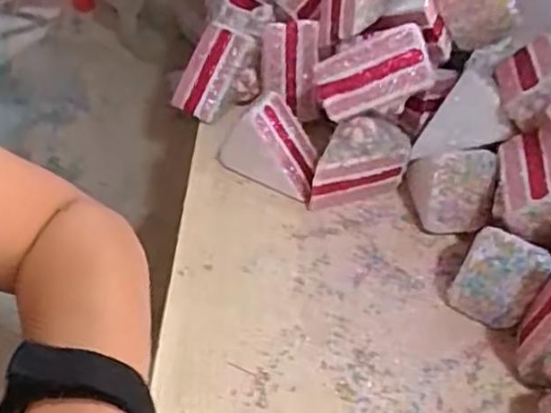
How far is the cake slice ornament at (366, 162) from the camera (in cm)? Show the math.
Edge pixels: (317, 162), (408, 162)
True size ≈ 7.6 cm
Size in the image = 408 - 317 = 91 px
Focal length ≈ 650 px
Depth = focal length × true size / size in the image = 650 × 7.6 / 91 = 54.3 cm
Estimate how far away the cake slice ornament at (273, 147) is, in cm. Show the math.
Edge pixels: (220, 147), (310, 190)
True size ≈ 8.4 cm
Size in the image = √((310 - 220)² + (190 - 147)²) = 100 px
Depth = focal length × true size / size in the image = 650 × 8.4 / 100 = 54.6 cm
